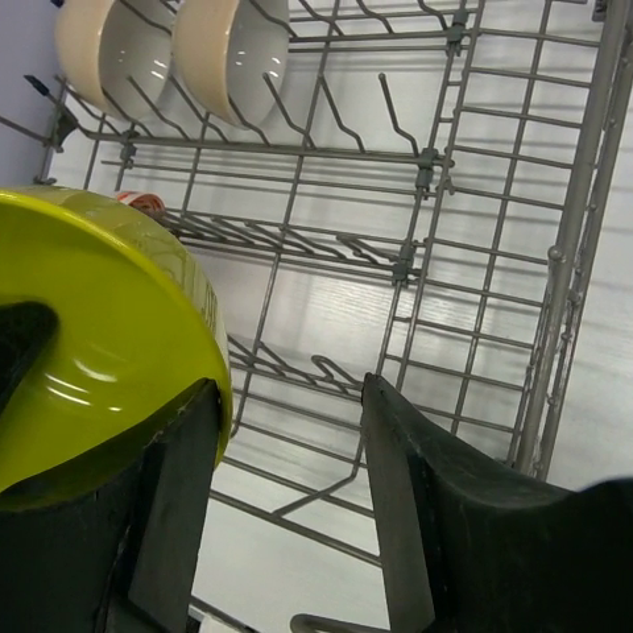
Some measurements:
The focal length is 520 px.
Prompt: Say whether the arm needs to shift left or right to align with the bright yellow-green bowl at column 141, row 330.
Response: Left.

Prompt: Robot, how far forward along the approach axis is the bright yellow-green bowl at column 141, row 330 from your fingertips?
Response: 3.3 centimeters.

